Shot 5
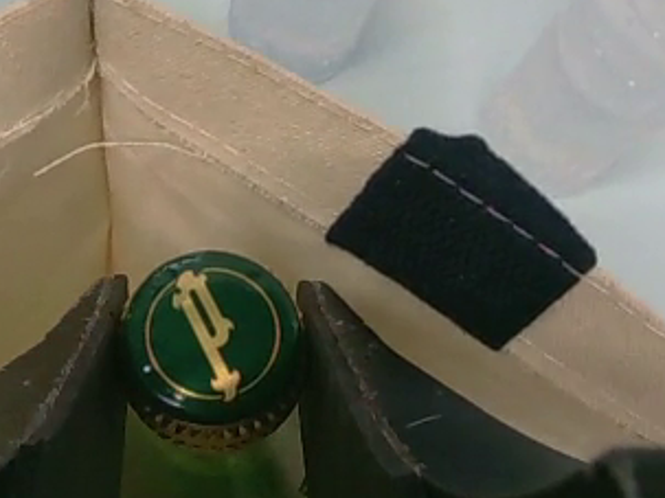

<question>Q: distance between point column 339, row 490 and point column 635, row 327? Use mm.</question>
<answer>Straight line: 57 mm.</answer>
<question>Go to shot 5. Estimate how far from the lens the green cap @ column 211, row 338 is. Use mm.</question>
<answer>Close to 116 mm.</answer>
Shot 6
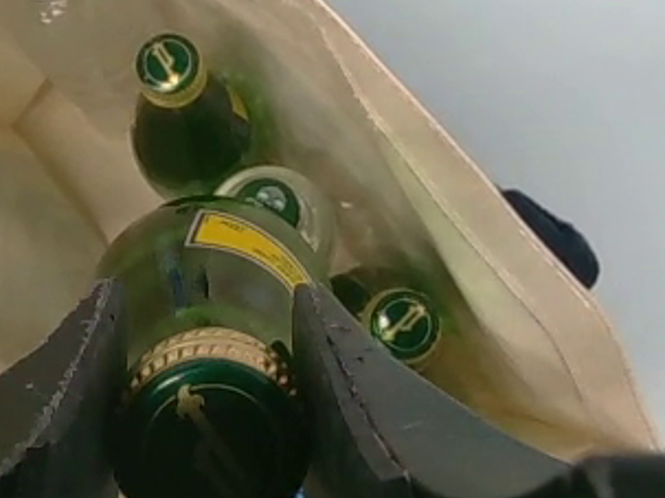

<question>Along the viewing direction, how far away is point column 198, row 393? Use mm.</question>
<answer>I'd say 116 mm.</answer>
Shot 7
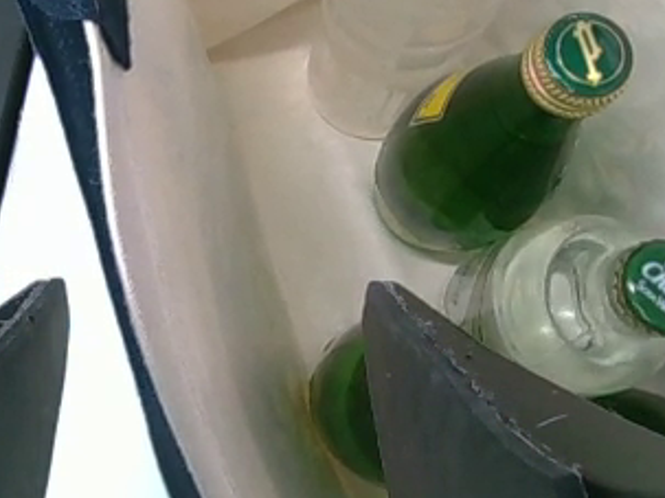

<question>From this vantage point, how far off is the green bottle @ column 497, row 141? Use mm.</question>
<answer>Close to 289 mm.</answer>
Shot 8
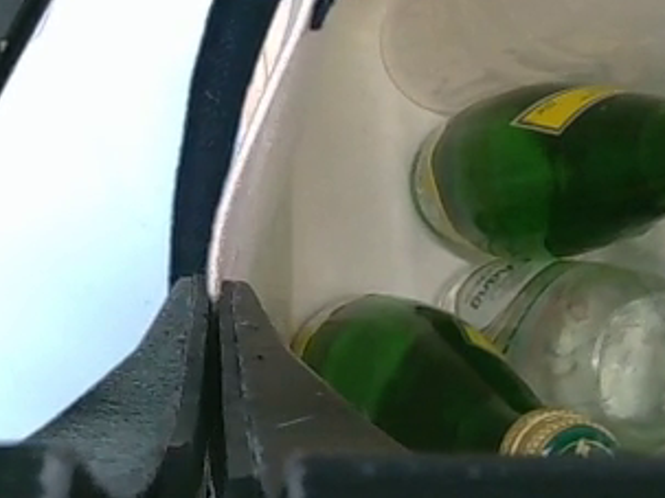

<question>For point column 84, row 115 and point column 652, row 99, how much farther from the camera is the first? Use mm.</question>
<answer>92 mm behind.</answer>
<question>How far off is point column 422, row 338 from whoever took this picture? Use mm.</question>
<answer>The depth is 303 mm.</answer>
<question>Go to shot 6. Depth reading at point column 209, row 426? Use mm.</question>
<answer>The depth is 117 mm.</answer>
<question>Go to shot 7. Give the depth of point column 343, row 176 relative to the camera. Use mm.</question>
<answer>The depth is 421 mm.</answer>
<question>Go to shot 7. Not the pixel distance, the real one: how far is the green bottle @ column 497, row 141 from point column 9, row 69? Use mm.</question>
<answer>Roughly 252 mm.</answer>
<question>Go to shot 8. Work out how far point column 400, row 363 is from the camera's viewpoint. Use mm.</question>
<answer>Estimated at 296 mm.</answer>
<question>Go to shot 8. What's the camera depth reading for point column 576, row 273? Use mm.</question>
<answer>Roughly 312 mm from the viewpoint.</answer>
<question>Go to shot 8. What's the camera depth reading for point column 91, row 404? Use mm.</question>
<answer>I'd estimate 90 mm.</answer>
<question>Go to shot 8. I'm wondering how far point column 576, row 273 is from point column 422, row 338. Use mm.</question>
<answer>About 59 mm apart.</answer>
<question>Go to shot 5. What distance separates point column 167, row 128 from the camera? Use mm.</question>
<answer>Depth: 155 mm.</answer>
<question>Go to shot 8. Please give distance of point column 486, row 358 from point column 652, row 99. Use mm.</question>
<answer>Straight line: 95 mm.</answer>
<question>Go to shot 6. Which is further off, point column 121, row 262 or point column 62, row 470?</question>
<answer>It's point column 121, row 262.</answer>
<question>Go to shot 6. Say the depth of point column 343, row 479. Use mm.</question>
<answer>Depth: 101 mm.</answer>
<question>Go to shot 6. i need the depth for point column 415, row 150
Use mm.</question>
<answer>About 290 mm.</answer>
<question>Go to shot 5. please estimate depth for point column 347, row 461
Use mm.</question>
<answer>I'd say 96 mm.</answer>
